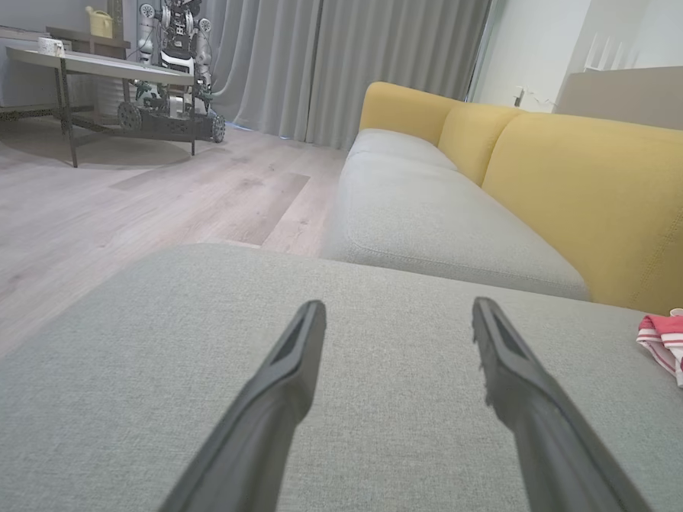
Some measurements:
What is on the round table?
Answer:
A white mug
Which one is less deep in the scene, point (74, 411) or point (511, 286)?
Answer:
Point (74, 411)
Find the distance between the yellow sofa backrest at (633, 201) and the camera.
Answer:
2.3 feet
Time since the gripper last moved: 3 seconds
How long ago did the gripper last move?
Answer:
The gripper last moved 3 seconds ago.
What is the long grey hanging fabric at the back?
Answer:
Curtains
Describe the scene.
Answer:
A gripper with two grey fingers is held over a light grey cushioned surface, with a red and white striped cloth at the right edge. Beyond it is a sofa with a grey seat and a yellow backrest on a pale wood-look floor. In the background are a round table, a wheeled robot-like machine and long grey curtains.
